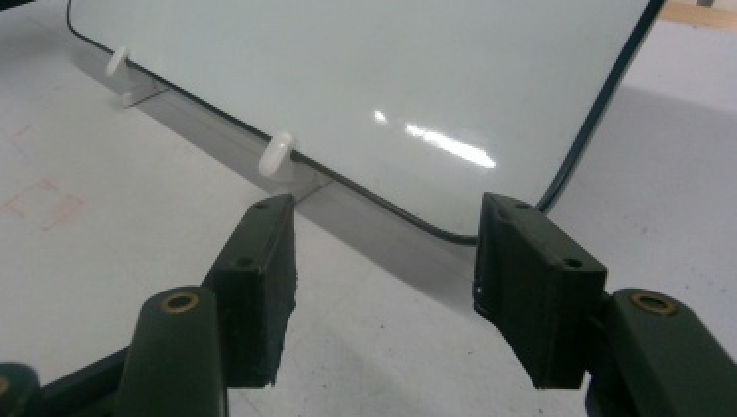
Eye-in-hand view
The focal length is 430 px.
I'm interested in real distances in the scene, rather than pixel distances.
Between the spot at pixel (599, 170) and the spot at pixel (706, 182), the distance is 0.047m.
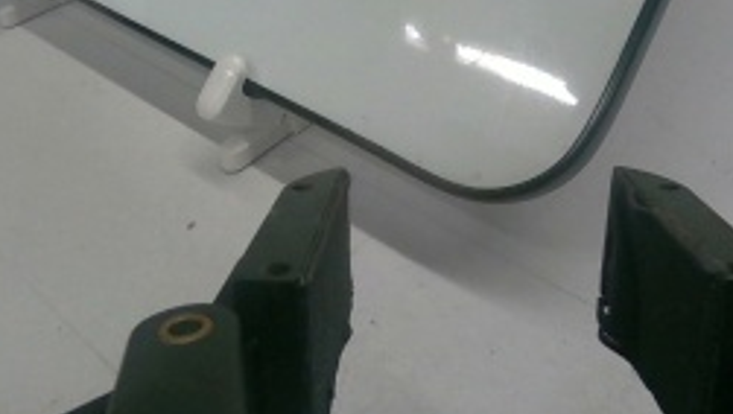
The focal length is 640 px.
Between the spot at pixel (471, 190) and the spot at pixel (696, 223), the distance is 0.088m.
